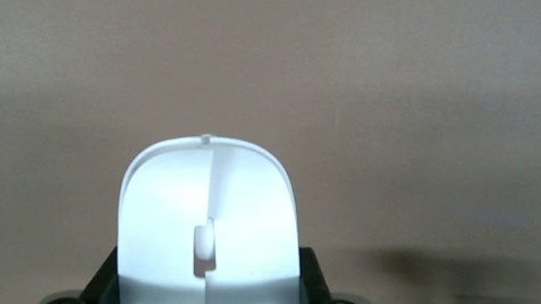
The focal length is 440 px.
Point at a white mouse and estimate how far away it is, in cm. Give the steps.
Location: (210, 260)
Opposite edges: (118, 259), (298, 259)
Size in the image = 298 - 118 = 180 px
Actual size ≈ 5.4 cm
Depth = focal length × actual size / size in the image = 440 × 5.4 / 180 = 13.2 cm
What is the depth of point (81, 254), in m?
0.34
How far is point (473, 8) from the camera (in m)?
0.33
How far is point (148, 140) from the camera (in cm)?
33.3
